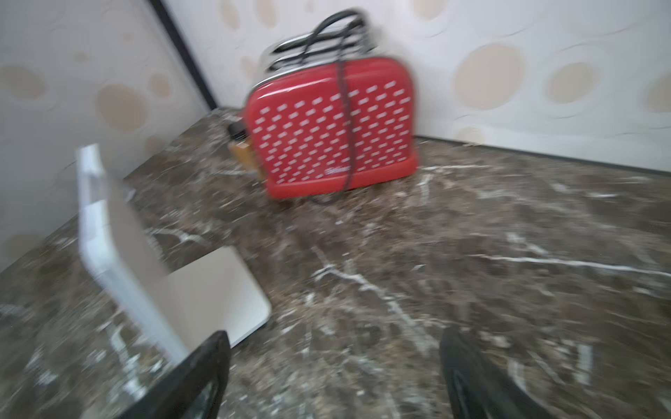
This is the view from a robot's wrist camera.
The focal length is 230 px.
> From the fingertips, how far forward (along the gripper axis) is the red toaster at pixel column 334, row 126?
28cm.
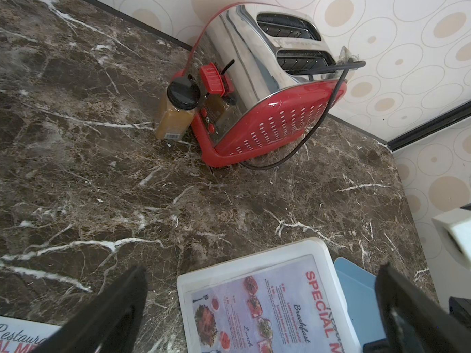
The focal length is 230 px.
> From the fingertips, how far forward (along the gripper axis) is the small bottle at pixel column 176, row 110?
24cm.
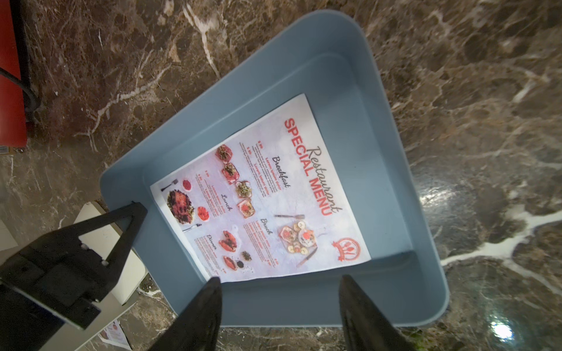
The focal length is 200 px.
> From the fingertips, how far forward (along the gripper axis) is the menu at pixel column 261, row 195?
10cm.
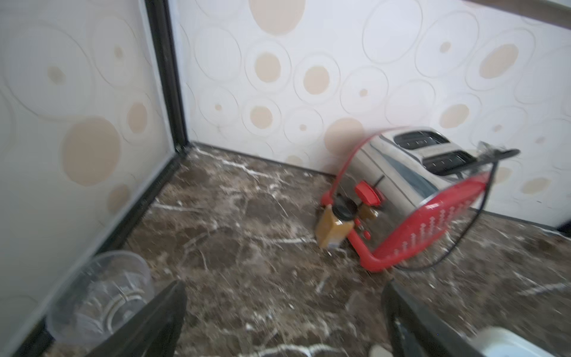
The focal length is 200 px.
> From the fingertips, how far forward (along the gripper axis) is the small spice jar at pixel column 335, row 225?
21cm.
